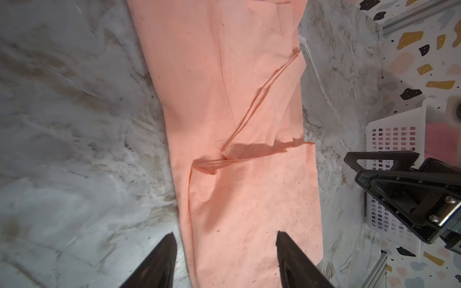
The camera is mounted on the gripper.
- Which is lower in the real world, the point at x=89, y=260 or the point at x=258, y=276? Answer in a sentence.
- It's the point at x=89, y=260.
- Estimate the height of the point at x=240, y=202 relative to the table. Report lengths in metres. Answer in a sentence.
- It's 0.03m up.
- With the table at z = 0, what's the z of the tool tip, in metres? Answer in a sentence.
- The tips are 0.09m up.
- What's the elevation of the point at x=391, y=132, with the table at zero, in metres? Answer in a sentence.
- It's 0.06m up.
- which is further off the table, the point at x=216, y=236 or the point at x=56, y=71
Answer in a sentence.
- It's the point at x=216, y=236.
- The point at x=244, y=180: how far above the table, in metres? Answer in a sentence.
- It's 0.03m up.
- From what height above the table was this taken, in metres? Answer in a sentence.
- It's 0.17m up.
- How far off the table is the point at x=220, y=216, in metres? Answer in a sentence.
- Its height is 0.02m.
